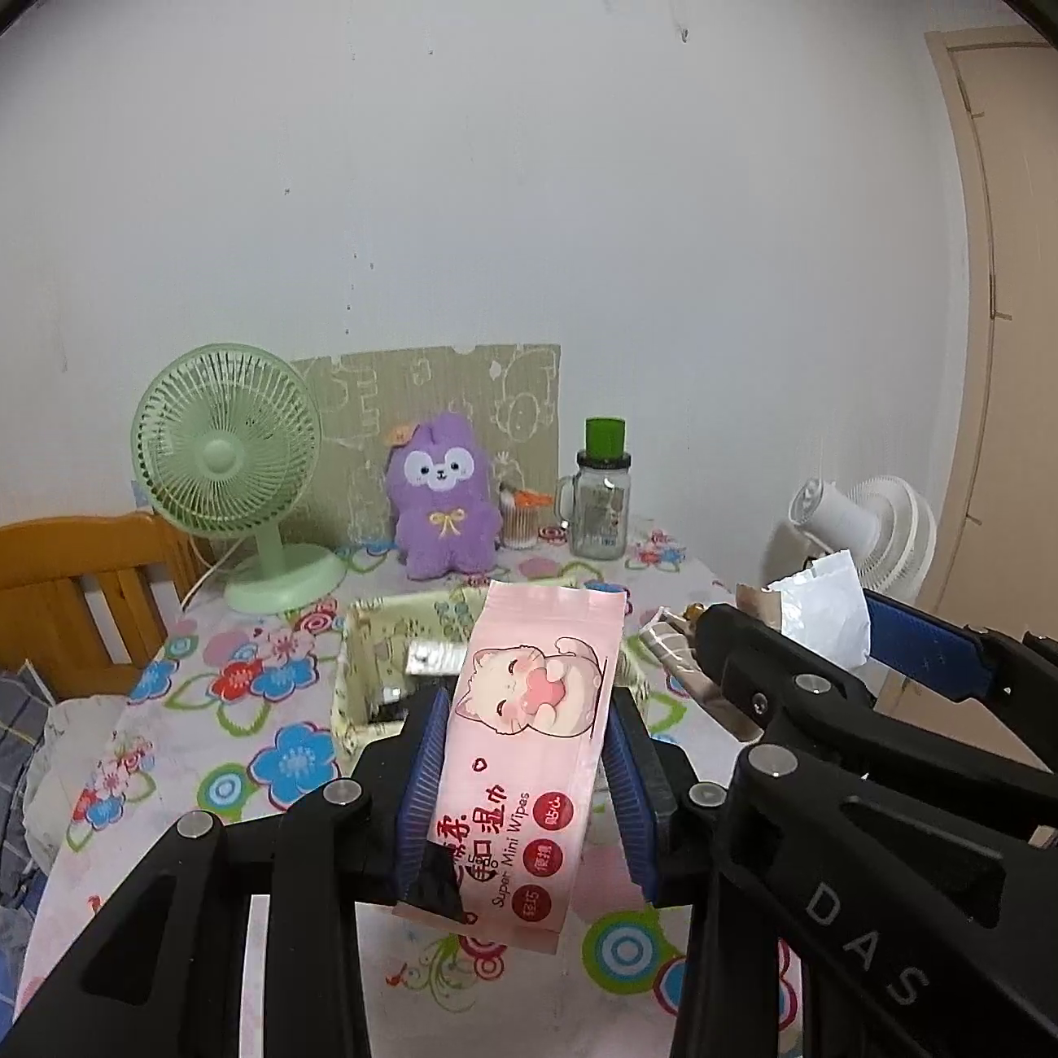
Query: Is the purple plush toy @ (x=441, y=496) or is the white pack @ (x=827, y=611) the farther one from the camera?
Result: purple plush toy
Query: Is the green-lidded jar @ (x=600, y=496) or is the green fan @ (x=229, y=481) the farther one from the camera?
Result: green-lidded jar
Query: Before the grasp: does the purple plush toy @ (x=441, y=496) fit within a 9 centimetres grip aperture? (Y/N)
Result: N
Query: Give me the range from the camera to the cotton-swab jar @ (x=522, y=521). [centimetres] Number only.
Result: 69.2
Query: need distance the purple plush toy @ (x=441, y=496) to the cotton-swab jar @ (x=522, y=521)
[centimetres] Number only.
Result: 12.8
